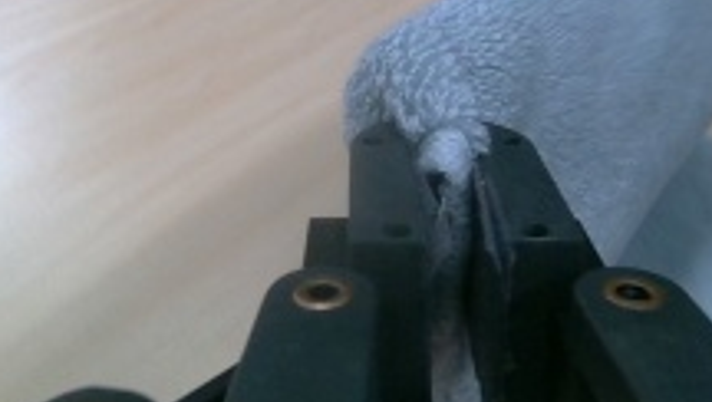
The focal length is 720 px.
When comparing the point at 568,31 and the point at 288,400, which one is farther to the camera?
the point at 568,31

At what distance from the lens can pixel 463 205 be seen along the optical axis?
10.3 cm

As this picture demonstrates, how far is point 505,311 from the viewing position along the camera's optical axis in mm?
81

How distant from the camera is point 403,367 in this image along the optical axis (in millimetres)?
82

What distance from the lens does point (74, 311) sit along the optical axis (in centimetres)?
28.8

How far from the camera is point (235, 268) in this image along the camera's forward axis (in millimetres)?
316

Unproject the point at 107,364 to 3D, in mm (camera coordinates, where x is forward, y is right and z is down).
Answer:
(274, -93, 60)

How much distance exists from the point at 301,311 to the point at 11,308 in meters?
0.25

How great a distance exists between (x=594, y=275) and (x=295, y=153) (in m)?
0.31

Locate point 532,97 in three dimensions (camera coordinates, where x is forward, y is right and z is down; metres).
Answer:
(0.169, 0.042, -0.025)

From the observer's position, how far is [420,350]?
8.3 centimetres

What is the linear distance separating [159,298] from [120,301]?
15 millimetres

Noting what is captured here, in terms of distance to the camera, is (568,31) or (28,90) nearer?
(568,31)

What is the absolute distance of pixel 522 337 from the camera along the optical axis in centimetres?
8.2

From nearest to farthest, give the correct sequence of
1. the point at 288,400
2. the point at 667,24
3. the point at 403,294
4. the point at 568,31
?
the point at 288,400 → the point at 403,294 → the point at 568,31 → the point at 667,24

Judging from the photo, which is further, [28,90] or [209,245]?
[28,90]

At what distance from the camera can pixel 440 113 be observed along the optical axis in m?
0.14

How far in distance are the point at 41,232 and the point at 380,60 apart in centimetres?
22.4

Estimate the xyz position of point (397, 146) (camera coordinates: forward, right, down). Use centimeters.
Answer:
(11.5, 0.7, -0.9)

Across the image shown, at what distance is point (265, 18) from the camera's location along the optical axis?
1.547 feet

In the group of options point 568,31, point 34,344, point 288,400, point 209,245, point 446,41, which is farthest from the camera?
point 209,245

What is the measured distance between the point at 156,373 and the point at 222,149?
13.2cm

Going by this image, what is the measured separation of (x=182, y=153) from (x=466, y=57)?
236 mm
